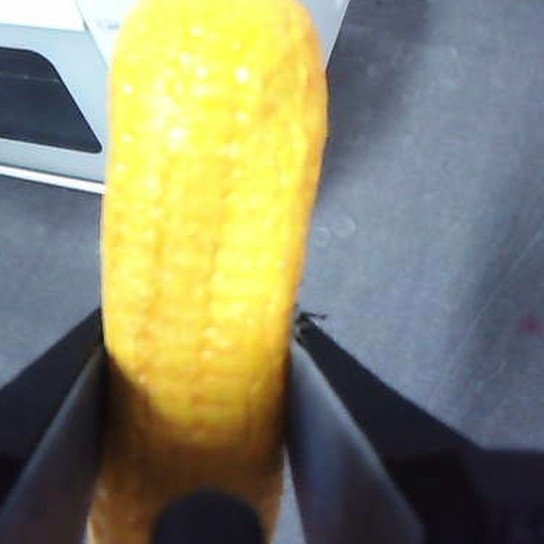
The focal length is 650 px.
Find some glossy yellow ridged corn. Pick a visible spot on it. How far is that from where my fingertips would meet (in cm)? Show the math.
Where the fingertips would meet: at (197, 323), depth: about 13.4 cm
Glossy yellow ridged corn: at (217, 74), depth: about 9.1 cm
Forward = object depth - fingertip depth = 9.1 - 13.4 = -4.3 cm
Right of the fingertips: about 0.3 cm
Down from the fingertips: about -4.3 cm
Straight-line distance = sqrt(forward^2 + right^2 + down^2) = sqrt((-4.3)^2 + 0.3^2 + (-4.3)^2) = 6.1 cm
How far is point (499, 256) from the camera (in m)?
0.371
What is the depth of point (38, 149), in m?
0.407
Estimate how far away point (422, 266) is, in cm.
37.8
